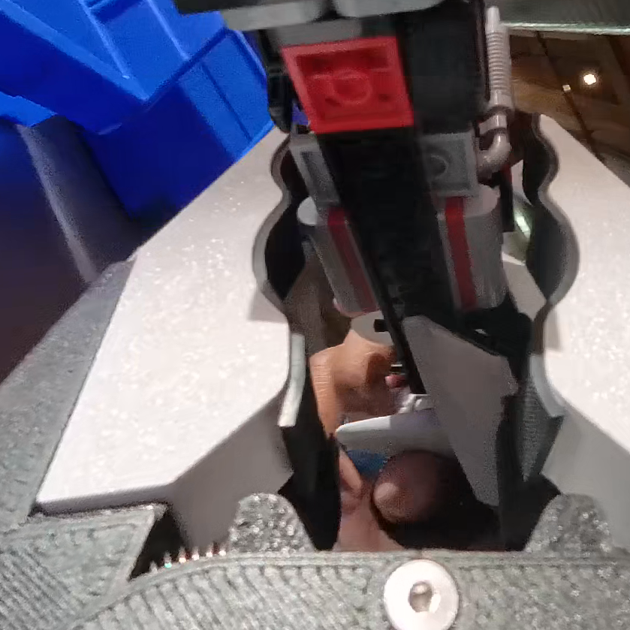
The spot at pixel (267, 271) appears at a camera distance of 0.097 m.
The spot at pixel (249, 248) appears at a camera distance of 0.098 m.
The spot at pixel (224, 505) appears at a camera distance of 0.075 m.
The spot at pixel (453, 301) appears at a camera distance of 0.126 m.
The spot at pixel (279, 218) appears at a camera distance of 0.102 m.
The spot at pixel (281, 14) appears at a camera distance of 0.080 m.
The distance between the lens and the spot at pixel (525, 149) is 0.121 m.
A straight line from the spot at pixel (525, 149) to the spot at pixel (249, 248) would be 0.065 m long.
